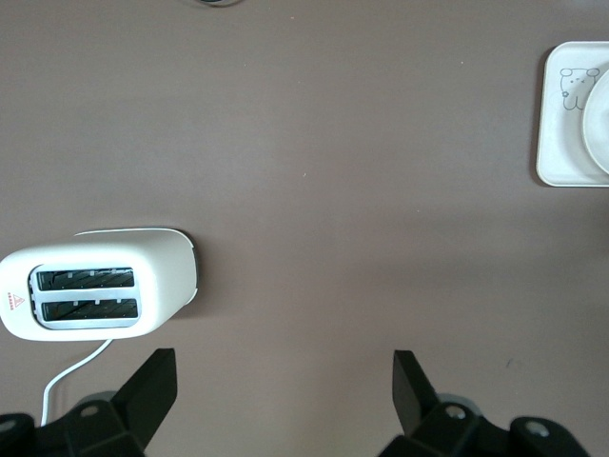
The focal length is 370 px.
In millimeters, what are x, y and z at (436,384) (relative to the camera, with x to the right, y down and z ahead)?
(228, 268, 649)

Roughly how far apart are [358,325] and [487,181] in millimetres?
323

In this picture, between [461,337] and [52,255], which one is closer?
[52,255]

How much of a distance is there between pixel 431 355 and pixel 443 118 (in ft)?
1.320

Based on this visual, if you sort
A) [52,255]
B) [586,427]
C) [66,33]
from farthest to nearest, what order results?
[586,427] → [66,33] → [52,255]

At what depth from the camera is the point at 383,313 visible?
0.635 meters

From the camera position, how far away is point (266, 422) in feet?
2.179

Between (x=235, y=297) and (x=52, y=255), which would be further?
(x=235, y=297)

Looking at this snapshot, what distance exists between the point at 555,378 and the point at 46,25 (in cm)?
104.0

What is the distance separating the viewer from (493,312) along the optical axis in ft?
2.070

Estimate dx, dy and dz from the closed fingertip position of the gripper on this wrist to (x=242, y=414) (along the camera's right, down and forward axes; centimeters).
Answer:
(-10.8, 26.7, 49.9)

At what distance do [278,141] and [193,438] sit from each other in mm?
555

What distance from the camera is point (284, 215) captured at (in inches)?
24.31

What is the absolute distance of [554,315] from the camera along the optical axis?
0.629 m

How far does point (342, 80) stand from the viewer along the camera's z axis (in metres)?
0.589

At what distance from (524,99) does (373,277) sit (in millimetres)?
377

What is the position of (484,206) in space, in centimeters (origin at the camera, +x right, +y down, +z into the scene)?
(29.4, -4.4, 60.9)

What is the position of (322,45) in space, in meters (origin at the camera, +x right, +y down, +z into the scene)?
(0.023, -0.298, 0.583)

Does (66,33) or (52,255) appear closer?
(52,255)

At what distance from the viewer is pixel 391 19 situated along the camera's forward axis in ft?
1.891

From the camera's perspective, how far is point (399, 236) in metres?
0.618

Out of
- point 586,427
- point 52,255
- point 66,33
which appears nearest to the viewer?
point 52,255

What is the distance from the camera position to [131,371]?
658 mm

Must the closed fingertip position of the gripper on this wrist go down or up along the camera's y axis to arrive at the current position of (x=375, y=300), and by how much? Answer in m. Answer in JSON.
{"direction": "down", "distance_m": 0.054}

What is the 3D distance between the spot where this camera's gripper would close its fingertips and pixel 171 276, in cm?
40.9

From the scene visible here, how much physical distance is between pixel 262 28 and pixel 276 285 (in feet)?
1.372

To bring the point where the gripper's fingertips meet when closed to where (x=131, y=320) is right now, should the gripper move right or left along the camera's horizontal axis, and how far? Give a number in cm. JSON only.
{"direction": "left", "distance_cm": 22.9}
